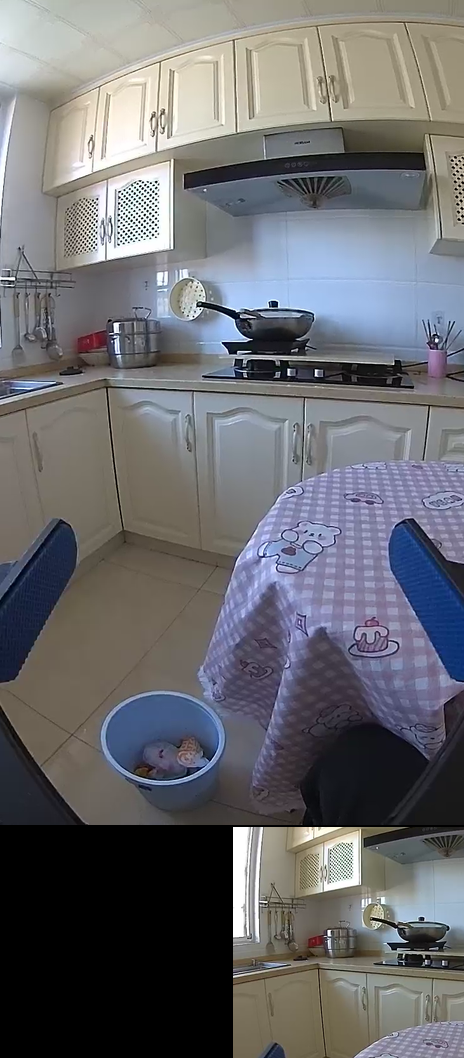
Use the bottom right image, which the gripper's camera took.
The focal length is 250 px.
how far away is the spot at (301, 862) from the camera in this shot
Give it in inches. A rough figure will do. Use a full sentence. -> The estimated depth of the spot at (301, 862) from the camera is 87 inches.
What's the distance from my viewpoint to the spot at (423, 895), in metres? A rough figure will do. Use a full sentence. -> The spot at (423, 895) appears at a camera distance of 1.80 metres.
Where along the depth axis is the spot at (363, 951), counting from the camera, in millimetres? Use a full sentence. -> The distance from the camera to the spot at (363, 951) is 2165 millimetres.
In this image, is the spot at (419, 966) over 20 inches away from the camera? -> yes
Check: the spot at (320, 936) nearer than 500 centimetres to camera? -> yes
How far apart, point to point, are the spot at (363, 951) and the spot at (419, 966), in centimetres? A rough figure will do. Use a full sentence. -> The Euclidean distance from the spot at (363, 951) to the spot at (419, 966) measures 90 centimetres.
